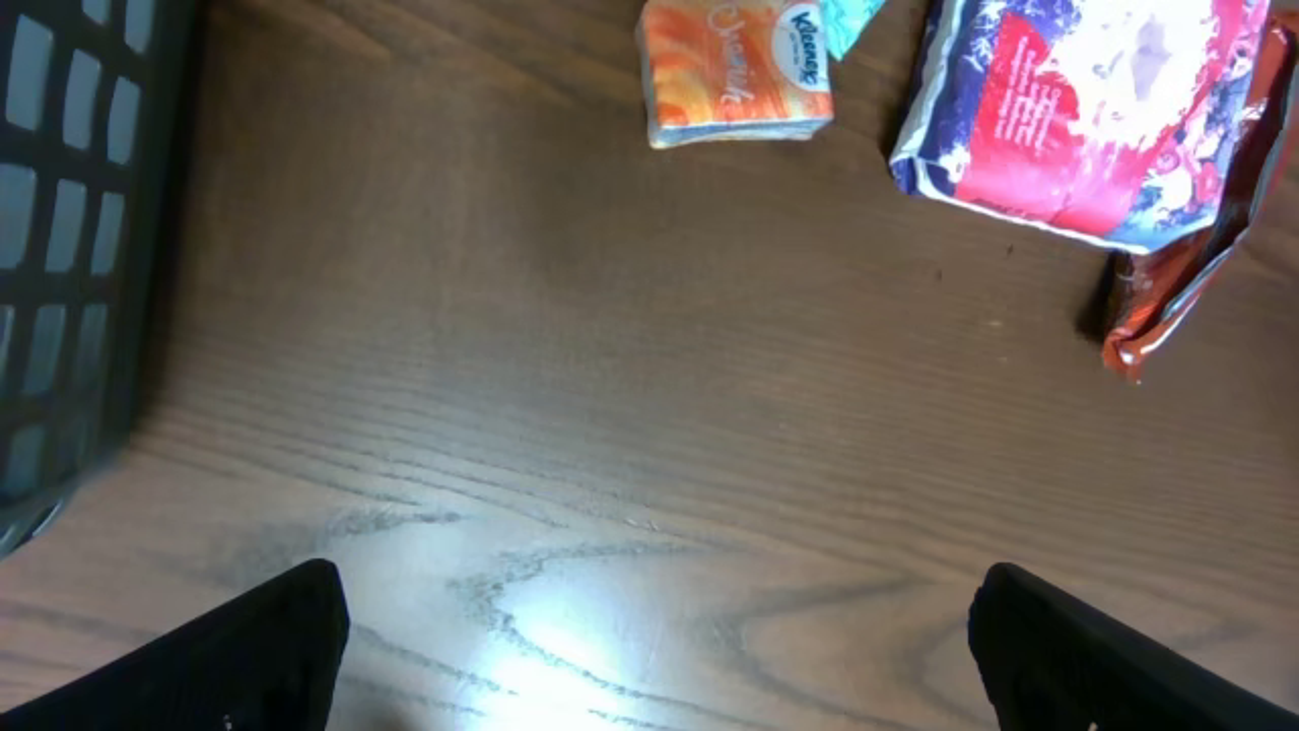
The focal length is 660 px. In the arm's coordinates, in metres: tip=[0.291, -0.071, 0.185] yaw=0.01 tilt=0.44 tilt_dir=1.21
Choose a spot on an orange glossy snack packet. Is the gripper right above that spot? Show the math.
Orange glossy snack packet: pixel (733, 51)
Going straight down, the gripper lands at: (574, 420)
Offset right in the image: about 0.059 m
Offset up in the image: about 0.148 m
Image right, in the arm's axes = (cos(yaw), sin(yaw)) = (cos(0.01), sin(0.01)) = (1.000, 0.010)
Image up, in the arm's axes = (-sin(yaw), cos(yaw)) = (-0.010, 1.000)
Move = offset right * image right + offset up * image up = 0.059 * (1.000, 0.010) + 0.148 * (-0.010, 1.000) = (0.058, 0.149) m
New position = tip + move = (0.291, -0.071) + (0.058, 0.149) = (0.349, 0.078) m
Distance to move = sqrt(0.058^2 + 0.149^2) = 0.160 m
Lined up (within 0.02 m)? 0.160 >= 0.02, so no
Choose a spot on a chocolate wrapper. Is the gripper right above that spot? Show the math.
Chocolate wrapper: pixel (1161, 281)
Going straight down, the gripper lands at: (574, 420)
Offset right in the image: about 0.256 m
Offset up in the image: about 0.064 m
Image right, in the arm's axes = (cos(yaw), sin(yaw)) = (cos(0.01), sin(0.01)) = (1.000, 0.010)
Image up, in the arm's axes = (-sin(yaw), cos(yaw)) = (-0.010, 1.000)
Move = offset right * image right + offset up * image up = 0.256 * (1.000, 0.010) + 0.064 * (-0.010, 1.000) = (0.255, 0.067) m
New position = tip + move = (0.291, -0.071) + (0.255, 0.067) = (0.546, -0.004) m
Distance to move = sqrt(0.255^2 + 0.067^2) = 0.264 m
Lined up (within 0.02 m)? 0.264 >= 0.02, so no
